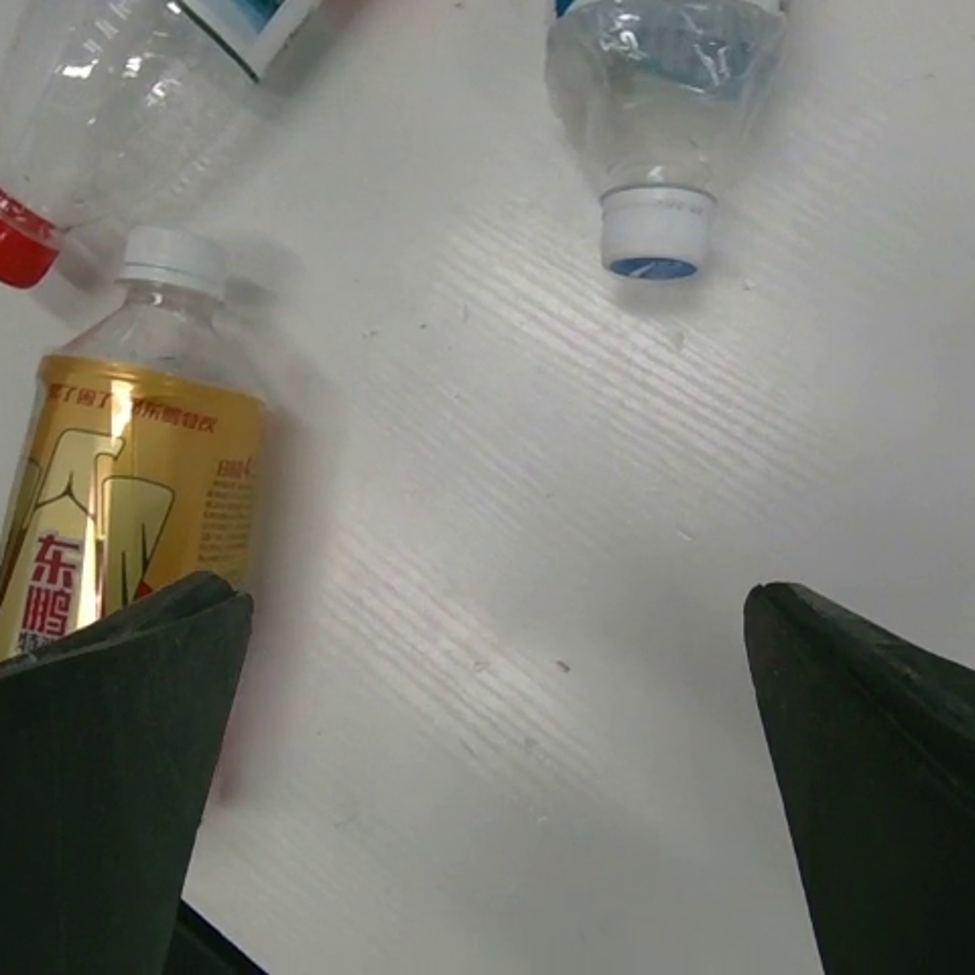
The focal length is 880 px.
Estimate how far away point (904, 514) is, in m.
0.263
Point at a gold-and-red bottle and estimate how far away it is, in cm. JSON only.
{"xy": [135, 498], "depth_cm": 23.8}
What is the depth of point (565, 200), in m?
0.283
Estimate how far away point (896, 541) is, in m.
0.263
